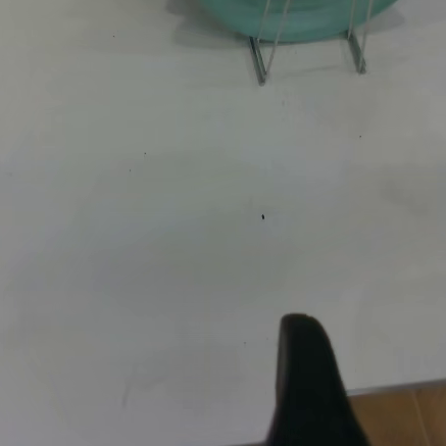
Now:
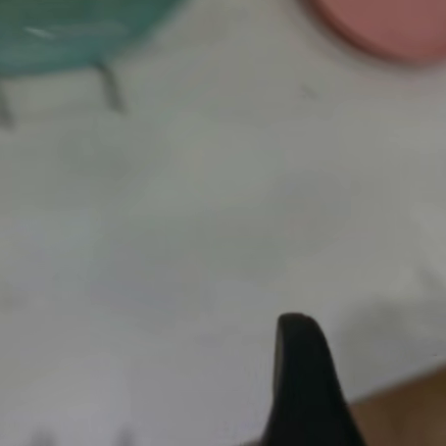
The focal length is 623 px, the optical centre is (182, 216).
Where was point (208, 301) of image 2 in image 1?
[438, 240]
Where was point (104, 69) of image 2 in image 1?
[351, 40]
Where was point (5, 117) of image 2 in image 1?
[262, 75]
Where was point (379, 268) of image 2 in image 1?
out of view
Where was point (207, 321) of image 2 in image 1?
[436, 258]
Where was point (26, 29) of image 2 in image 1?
[287, 0]
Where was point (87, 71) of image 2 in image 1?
[335, 42]
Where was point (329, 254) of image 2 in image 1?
out of view
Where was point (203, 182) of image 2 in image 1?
[440, 137]
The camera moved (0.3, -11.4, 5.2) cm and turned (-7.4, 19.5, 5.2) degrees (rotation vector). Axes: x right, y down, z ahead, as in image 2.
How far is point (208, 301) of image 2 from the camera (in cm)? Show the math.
Match in image 1: (438, 240)
Lens distortion: small
Corrected for the turn = (438, 240) rotated by (7.4, -19.5, -5.2) degrees = (211, 147)
Parallax in y = 147 - 301 = -154 px
Pixels from centre = 147 - 216 = -69 px
Depth = (focal length * move down - pixels from centre * move ahead) / parallax = (623 * (-11.4) - (-69) * 5.2) / (-154) = (-7102.2 - (-358.8)) / (-154) = -6743.4 / (-154) = 43.8 cm
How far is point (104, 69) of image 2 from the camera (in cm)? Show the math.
Match in image 1: (351, 40)
Lens distortion: small
Corrected for the turn = (351, 40) rotated by (7.4, -19.5, -5.2) degrees = (117, -50)
Parallax in y = -50 - 69 = -119 px
Pixels from centre = -50 - 216 = -266 px
Depth = (focal length * move down - pixels from centre * move ahead) / parallax = (623 * (-11.4) - (-266) * 5.2) / (-119) = (-7102.2 - (-1383.2)) / (-119) = -5719 / (-119) = 48.1 cm
